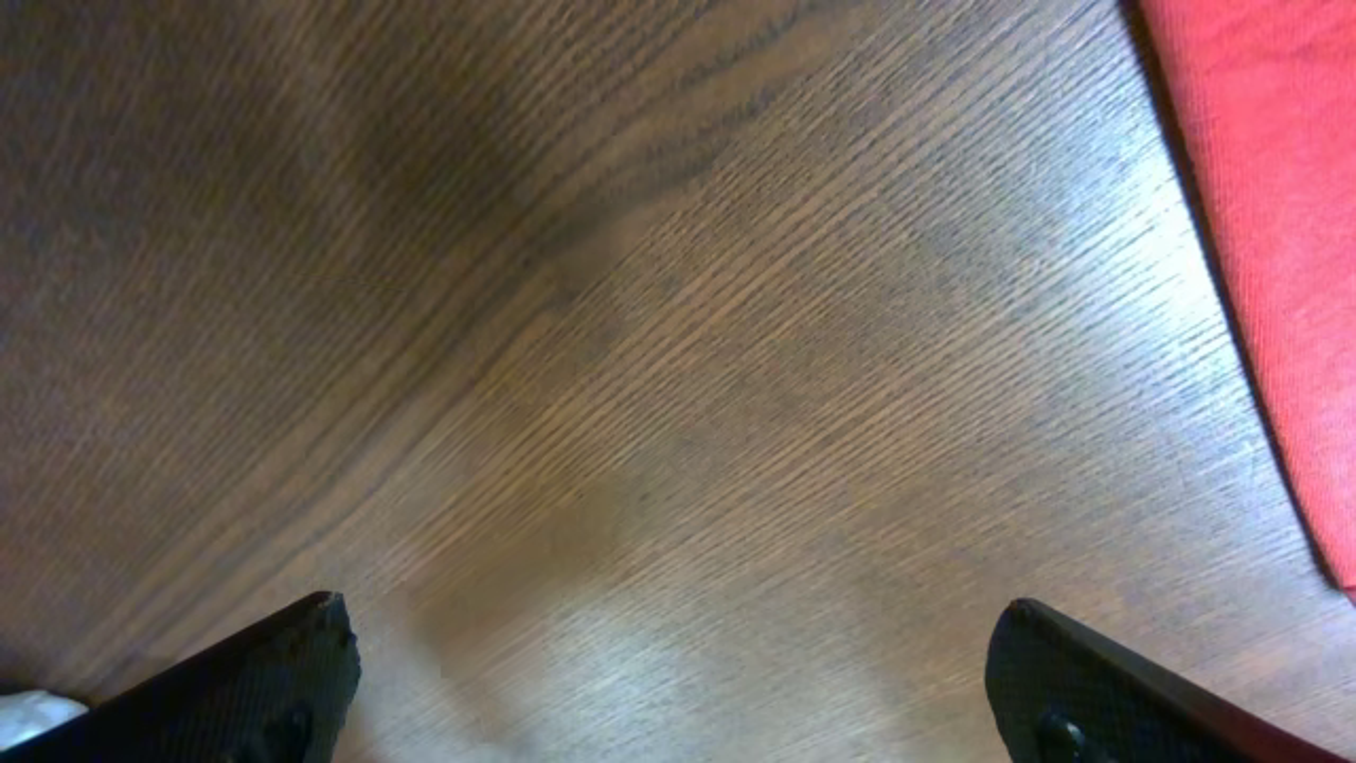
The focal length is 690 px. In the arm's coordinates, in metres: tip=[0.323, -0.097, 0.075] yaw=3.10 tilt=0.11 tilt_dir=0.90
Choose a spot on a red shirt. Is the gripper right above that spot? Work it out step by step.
Red shirt: at (1272, 234)
Going straight down, the gripper lands at: (696, 349)
Offset right in the image: about 0.119 m
Offset up in the image: about 0.034 m
Image right, in the arm's axes = (cos(yaw), sin(yaw)) = (cos(3.10), sin(3.10)) = (-0.999, 0.042)
Image up, in the arm's axes = (-sin(yaw), cos(yaw)) = (-0.042, -0.999)
Move = offset right * image right + offset up * image up = 0.119 * (-0.999, 0.042) + 0.034 * (-0.042, -0.999) = (-0.120, -0.029) m
Target = tip + move = (0.323, -0.097) + (-0.120, -0.029) = (0.203, -0.126) m
Length of the move = sqrt((-0.120)^2 + (-0.029)^2) = 0.123 m
Lined up (within 0.02 m)? 0.123 >= 0.02, so no
